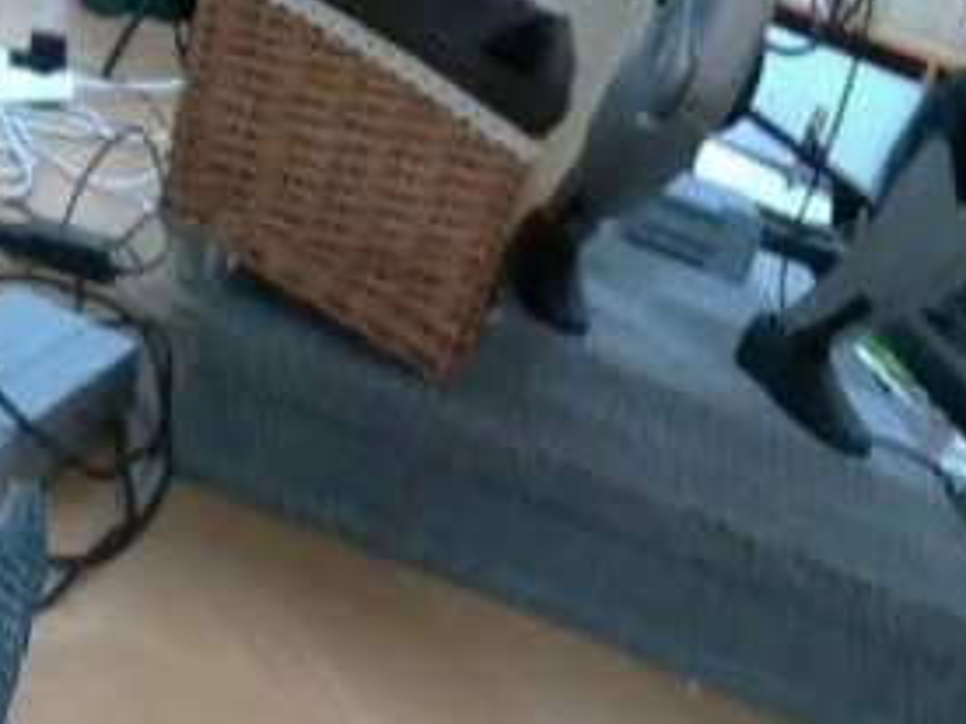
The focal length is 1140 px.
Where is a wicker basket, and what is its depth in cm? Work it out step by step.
Position in the image: (341, 169)
Edges: (191, 80), (498, 262)
Apparent size = sqrt((498 - 191)^2 + (262 - 80)^2) = 357 px
Real size ≈ 28.4 cm
Depth = focal length * real size / apparent size = 1140 * 28.4 / 357 = 90.7 cm
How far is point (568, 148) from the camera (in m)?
1.317
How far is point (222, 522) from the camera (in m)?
0.952
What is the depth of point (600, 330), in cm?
125.3
